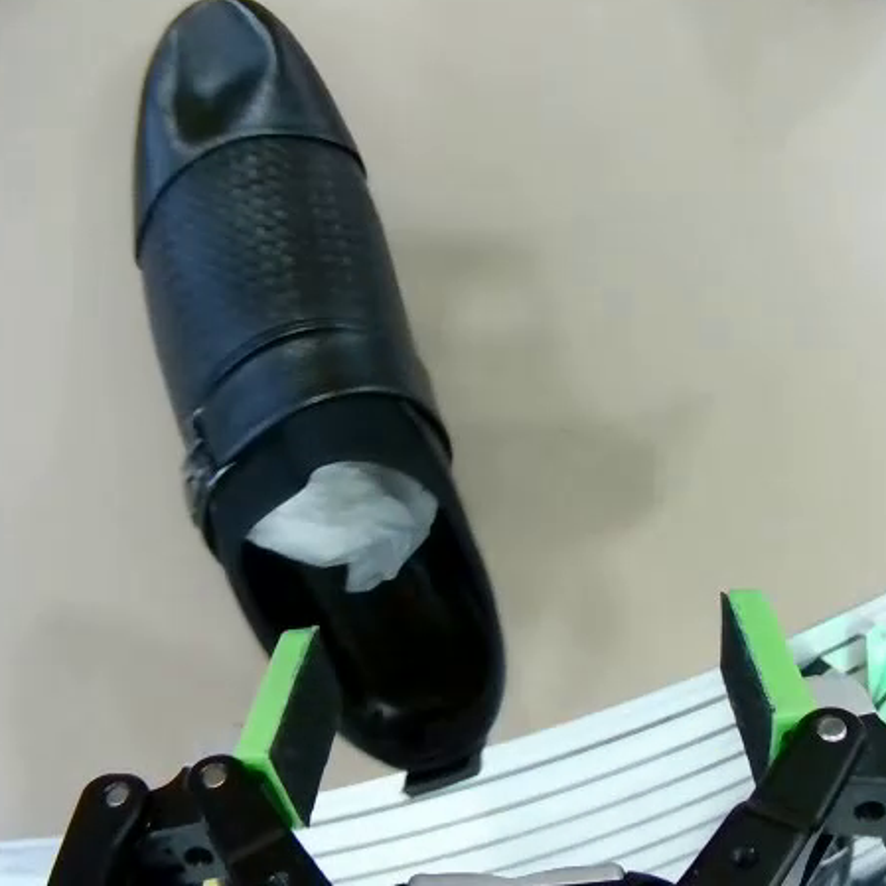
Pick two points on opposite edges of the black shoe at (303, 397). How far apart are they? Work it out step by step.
Physical size ≈ 7.2 cm
Edges: (184, 434), (420, 361)
Apparent size = sqrt((420 - 184)^2 + (434 - 361)^2) = 247 px
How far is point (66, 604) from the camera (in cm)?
25.2
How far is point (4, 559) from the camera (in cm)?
24.4
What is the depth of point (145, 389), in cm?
24.8
